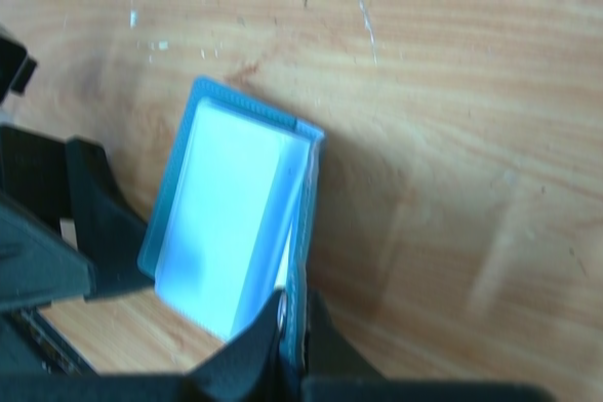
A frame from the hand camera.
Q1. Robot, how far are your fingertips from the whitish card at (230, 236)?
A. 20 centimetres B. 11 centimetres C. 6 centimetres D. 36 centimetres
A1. C

